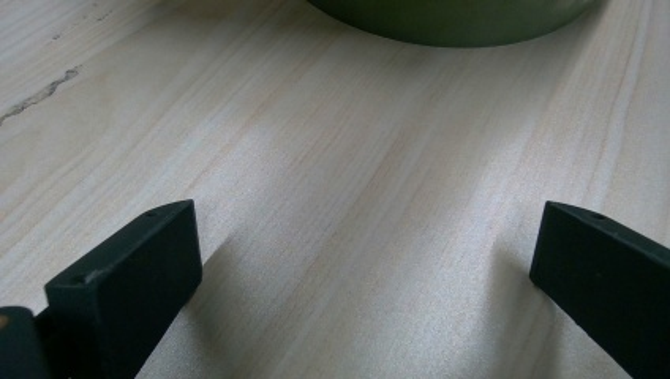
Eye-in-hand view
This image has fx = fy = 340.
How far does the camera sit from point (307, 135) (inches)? about 4.7in
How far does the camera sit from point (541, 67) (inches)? about 5.3in
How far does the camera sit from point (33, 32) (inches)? about 5.6in
